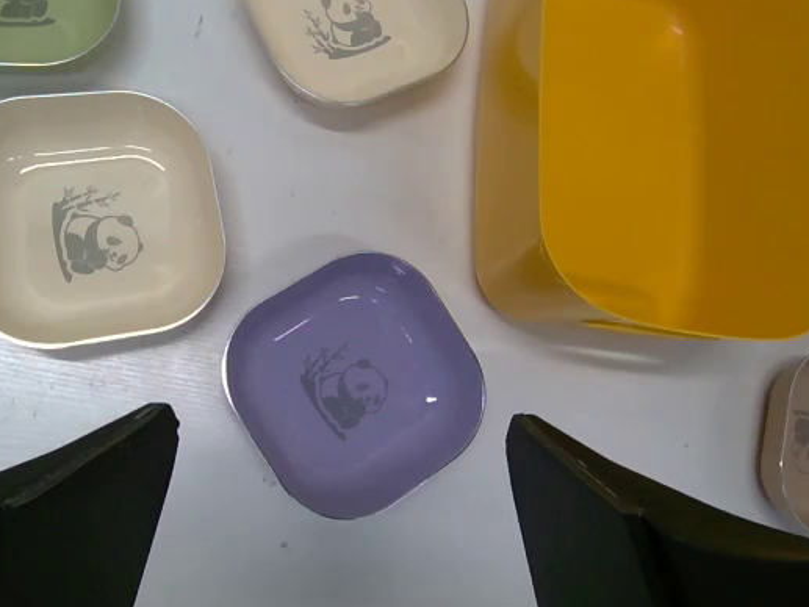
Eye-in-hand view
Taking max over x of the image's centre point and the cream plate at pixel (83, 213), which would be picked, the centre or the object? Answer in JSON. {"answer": "the centre"}
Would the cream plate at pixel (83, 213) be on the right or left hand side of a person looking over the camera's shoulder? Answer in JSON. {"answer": "left"}
